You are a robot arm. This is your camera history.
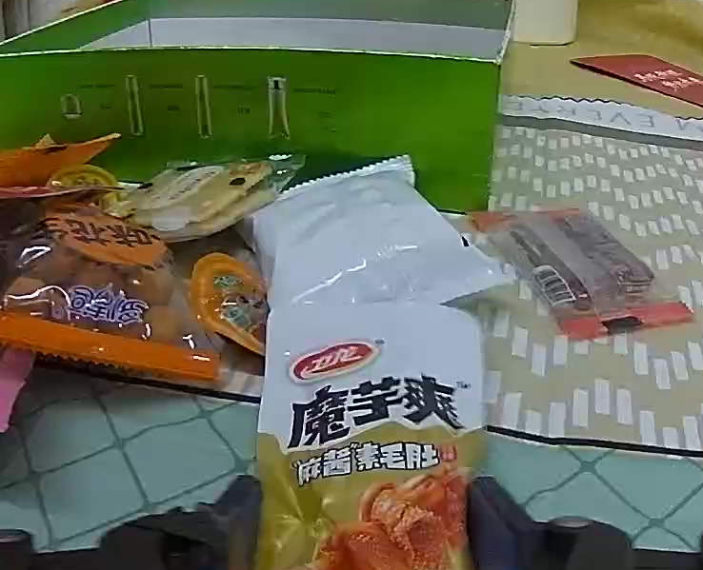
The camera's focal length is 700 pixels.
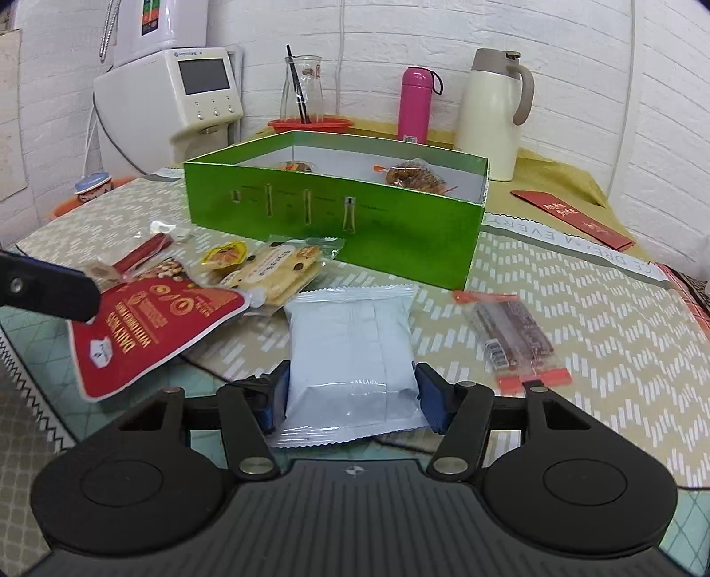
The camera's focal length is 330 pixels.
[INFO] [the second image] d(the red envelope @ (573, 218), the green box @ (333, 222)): 0.40 m
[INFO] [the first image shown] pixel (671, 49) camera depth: 0.68 m
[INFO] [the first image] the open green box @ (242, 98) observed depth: 0.31 m
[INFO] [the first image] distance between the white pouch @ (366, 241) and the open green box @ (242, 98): 0.11 m
